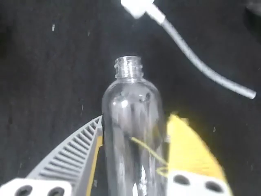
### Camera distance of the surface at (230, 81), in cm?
~15.9cm.

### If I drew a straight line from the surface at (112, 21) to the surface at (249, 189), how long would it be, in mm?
~183mm.

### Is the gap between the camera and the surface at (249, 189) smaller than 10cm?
Nope.

